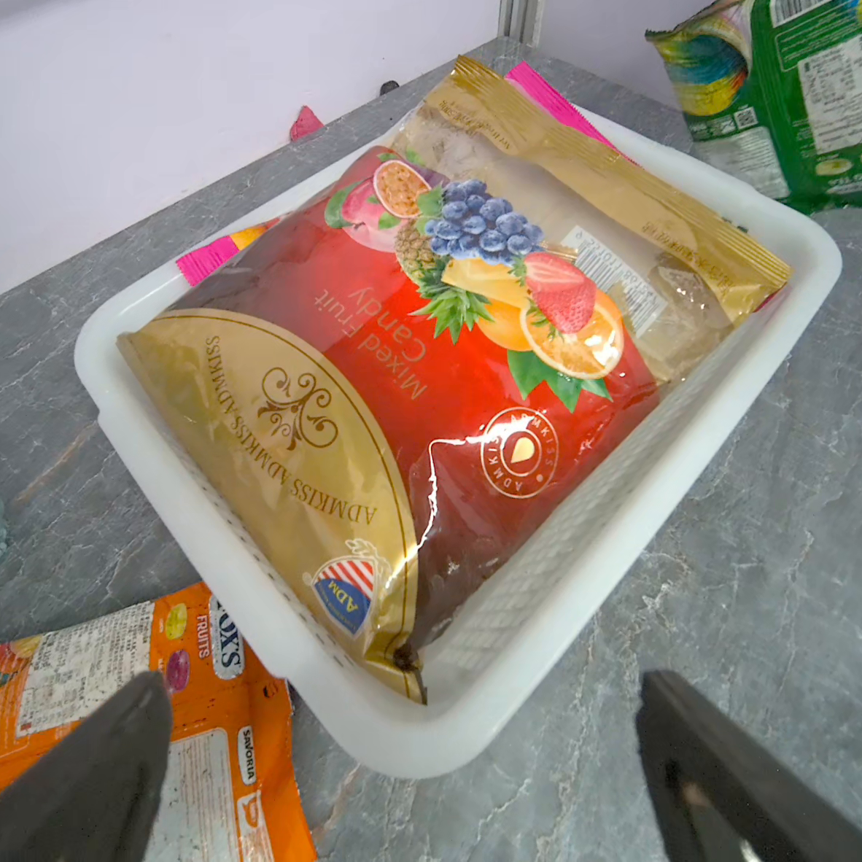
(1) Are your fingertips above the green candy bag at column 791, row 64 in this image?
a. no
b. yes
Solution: a.
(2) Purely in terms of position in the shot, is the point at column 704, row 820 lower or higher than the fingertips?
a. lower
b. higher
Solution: a.
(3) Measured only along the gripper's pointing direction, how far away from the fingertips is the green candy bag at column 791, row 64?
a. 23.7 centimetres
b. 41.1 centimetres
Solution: a.
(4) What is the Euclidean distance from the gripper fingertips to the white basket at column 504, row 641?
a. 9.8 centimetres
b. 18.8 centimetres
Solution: a.
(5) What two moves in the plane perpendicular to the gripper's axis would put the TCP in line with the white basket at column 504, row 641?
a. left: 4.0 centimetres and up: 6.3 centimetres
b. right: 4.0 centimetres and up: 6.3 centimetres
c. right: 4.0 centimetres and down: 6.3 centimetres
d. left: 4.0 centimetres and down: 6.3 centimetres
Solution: c.
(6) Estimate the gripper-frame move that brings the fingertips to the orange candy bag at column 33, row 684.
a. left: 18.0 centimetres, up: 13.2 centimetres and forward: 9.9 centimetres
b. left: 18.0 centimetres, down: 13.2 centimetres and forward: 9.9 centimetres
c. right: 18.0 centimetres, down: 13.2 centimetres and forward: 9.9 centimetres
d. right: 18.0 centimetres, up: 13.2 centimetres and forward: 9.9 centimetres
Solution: b.
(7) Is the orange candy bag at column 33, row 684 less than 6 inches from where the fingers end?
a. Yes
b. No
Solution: b.
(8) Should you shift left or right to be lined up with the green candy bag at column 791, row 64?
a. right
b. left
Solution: a.
